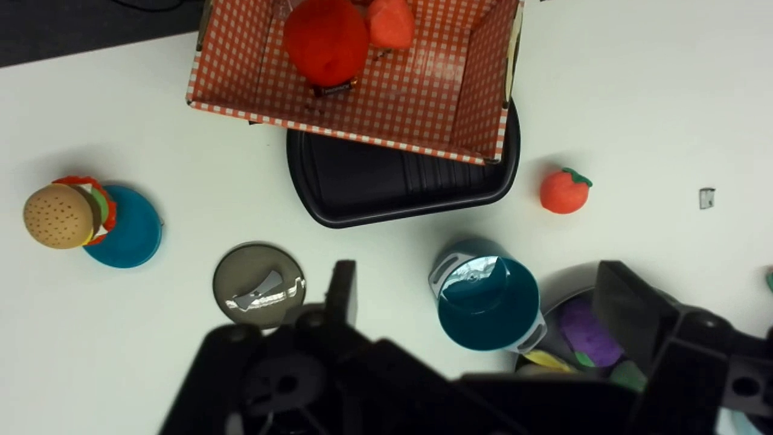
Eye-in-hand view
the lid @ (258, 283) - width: 113 mm
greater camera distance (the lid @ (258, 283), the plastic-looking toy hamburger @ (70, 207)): The lid
